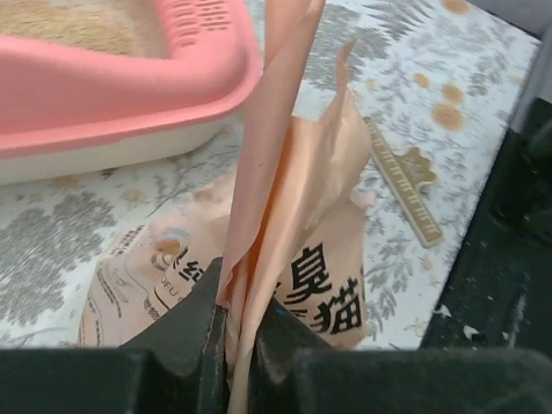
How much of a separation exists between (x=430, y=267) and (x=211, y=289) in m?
0.34

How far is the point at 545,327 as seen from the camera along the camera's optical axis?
1.364 feet

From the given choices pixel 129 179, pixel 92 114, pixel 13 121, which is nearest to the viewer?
pixel 13 121

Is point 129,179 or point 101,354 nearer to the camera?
point 101,354

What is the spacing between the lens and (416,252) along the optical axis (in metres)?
0.42

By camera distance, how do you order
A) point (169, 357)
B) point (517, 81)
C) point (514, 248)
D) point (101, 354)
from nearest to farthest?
point (101, 354) < point (169, 357) < point (514, 248) < point (517, 81)

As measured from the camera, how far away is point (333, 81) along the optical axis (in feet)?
1.68

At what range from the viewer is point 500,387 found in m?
0.03

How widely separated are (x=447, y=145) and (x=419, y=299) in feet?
0.62

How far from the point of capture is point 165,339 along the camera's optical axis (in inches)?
3.22

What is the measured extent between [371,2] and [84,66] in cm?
43.6

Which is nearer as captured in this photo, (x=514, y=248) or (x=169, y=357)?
(x=169, y=357)

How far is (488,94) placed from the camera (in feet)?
1.84

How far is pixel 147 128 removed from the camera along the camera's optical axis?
324 millimetres

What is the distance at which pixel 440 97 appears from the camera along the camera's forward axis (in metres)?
0.54

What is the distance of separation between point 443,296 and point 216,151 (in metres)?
0.24

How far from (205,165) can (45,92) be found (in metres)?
0.16

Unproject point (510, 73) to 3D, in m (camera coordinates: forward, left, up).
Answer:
(0.593, -0.293, 0.167)

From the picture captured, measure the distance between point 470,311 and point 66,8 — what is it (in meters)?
0.50

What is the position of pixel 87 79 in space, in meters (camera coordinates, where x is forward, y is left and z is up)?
(0.294, 0.125, 0.085)

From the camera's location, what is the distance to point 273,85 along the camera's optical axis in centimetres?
9.0

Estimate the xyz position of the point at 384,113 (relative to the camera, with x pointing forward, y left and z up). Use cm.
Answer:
(50.5, -11.7, 10.2)

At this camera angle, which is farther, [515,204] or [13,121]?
[515,204]
